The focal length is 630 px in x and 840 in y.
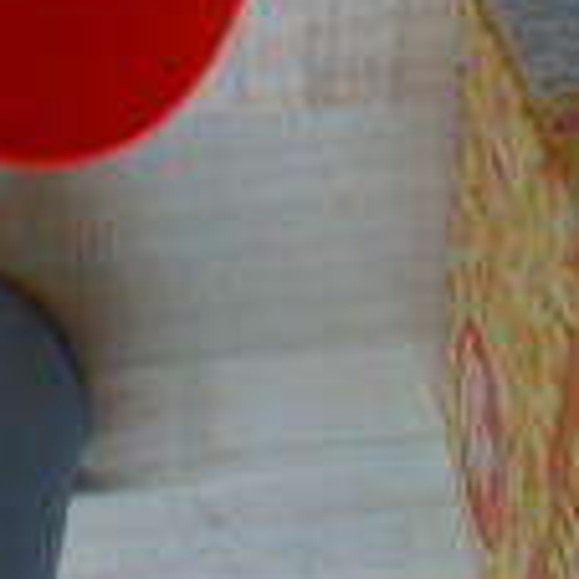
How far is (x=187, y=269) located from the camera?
0.685ft

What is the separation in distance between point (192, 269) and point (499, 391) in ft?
0.328

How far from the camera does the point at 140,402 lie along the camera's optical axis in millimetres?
236

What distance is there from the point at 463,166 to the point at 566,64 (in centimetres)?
4.7

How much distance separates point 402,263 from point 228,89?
72 mm

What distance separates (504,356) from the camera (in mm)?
160

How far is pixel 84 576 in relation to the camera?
0.286 meters

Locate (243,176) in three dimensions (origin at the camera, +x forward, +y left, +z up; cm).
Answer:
(19.4, 1.4, 2.6)

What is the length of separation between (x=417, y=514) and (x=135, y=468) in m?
0.120

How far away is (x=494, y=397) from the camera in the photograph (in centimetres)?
17.1

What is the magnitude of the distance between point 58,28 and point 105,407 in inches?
4.46

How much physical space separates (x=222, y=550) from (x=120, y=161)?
0.149 meters

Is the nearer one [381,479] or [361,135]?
[361,135]

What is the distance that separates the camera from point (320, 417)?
0.244 metres

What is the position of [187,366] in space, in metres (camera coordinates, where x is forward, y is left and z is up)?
(0.229, 0.037, -0.021)

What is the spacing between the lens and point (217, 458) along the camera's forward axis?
25.3 cm

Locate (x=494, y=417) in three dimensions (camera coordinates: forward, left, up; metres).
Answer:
(0.173, -0.056, -0.026)

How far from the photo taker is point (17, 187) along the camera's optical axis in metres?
0.192

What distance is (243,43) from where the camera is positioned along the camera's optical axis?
0.575 feet
